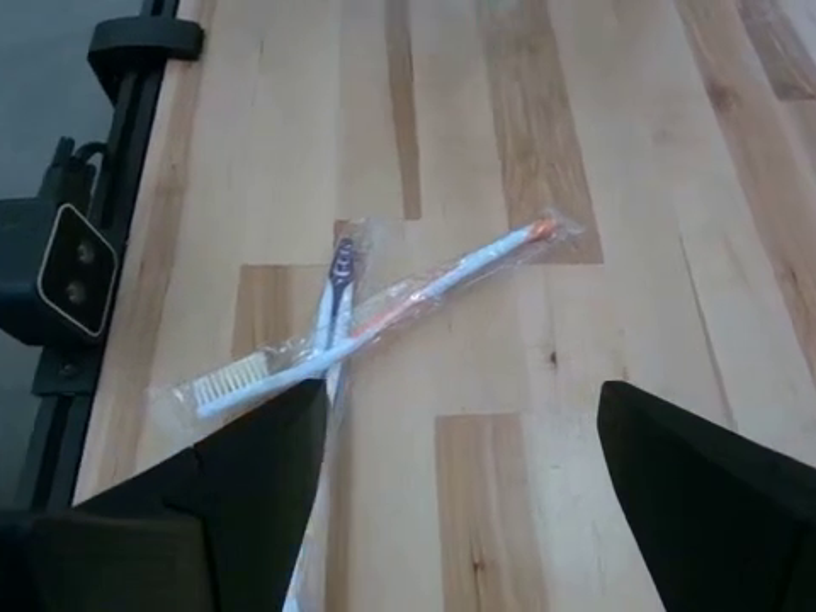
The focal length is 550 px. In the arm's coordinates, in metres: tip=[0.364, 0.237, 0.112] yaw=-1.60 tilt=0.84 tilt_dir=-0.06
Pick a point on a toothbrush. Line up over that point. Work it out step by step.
Toothbrush: at (243, 383)
Spot straight below the gripper: (426, 497)
Error right in the picture ≈ -0.072 m
Error up in the picture ≈ 0.038 m
Picture right, in the arm's axes = (cos(yaw), sin(yaw)) = (cos(-1.60), sin(-1.60)) = (-0.029, -1.000)
Picture up, in the arm's axes = (-sin(yaw), cos(yaw)) = (1.000, -0.029)
Move = error right × picture right + error up × picture up = -0.072 × (-0.029, -1.000) + 0.038 × (1.000, -0.029) = (0.040, 0.071) m
New position = tip + move = (0.364, 0.237) + (0.040, 0.071) = (0.404, 0.308) m
Distance to move = √(0.040² + 0.071²) = 0.081 m
Lined up already (within 0.02 m)? 0.081 ≥ 0.02, so no
